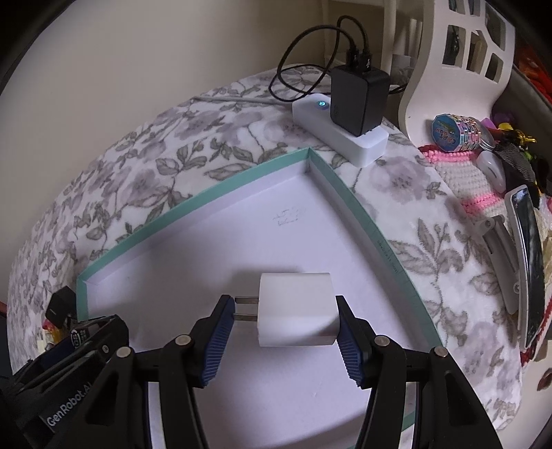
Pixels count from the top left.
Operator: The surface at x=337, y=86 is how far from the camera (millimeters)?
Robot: 142
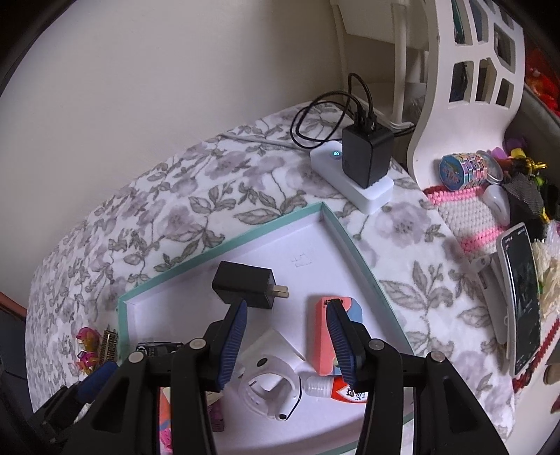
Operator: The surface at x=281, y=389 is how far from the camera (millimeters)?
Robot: 145
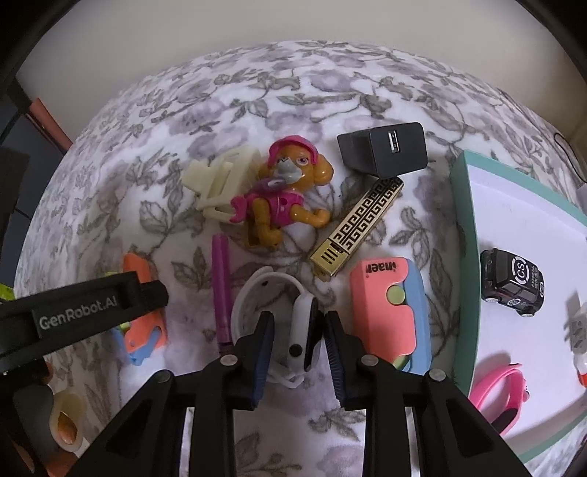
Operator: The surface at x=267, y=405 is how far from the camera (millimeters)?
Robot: 109
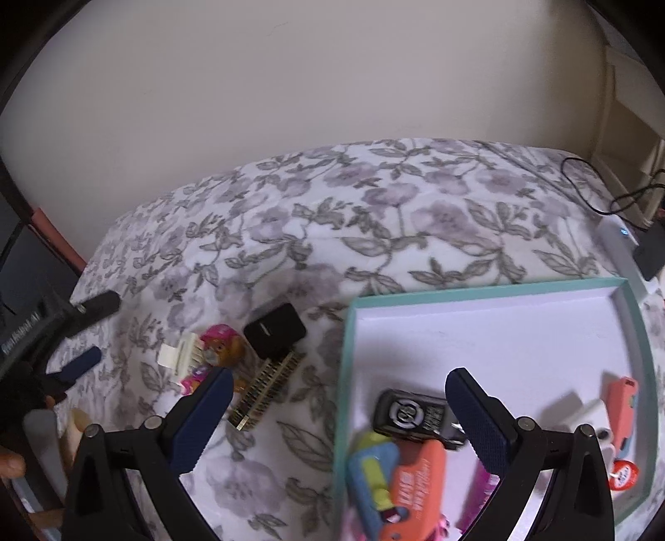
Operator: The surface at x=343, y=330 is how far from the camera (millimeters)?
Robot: 208
